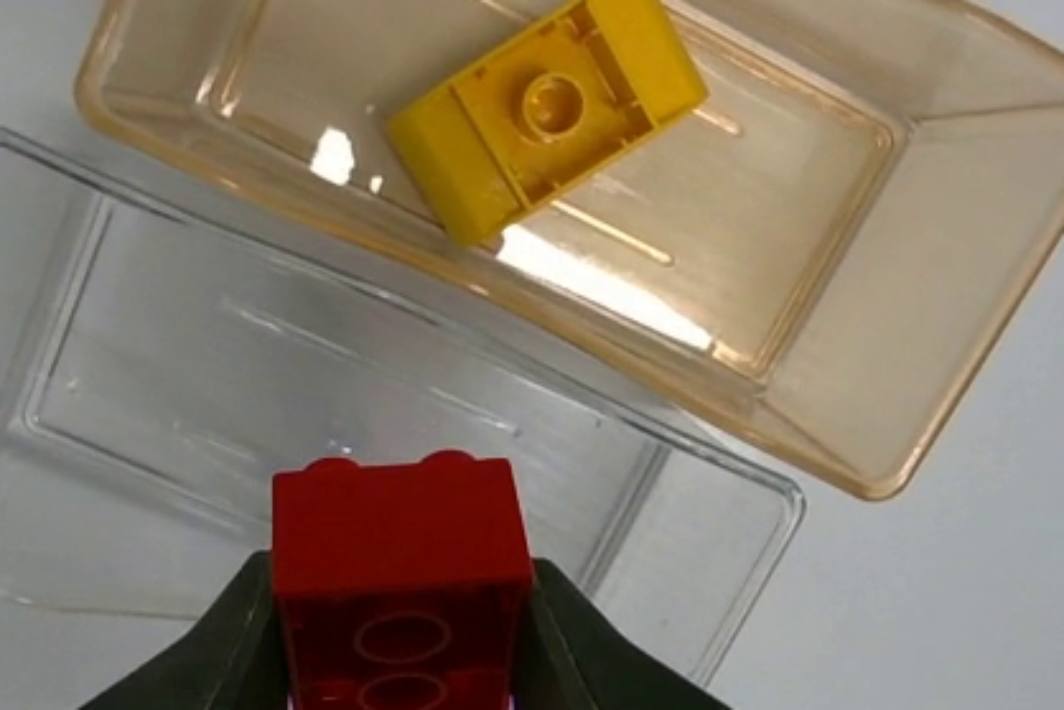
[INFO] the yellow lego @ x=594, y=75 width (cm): 3
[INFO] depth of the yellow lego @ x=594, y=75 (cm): 20
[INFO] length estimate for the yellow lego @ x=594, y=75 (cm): 6
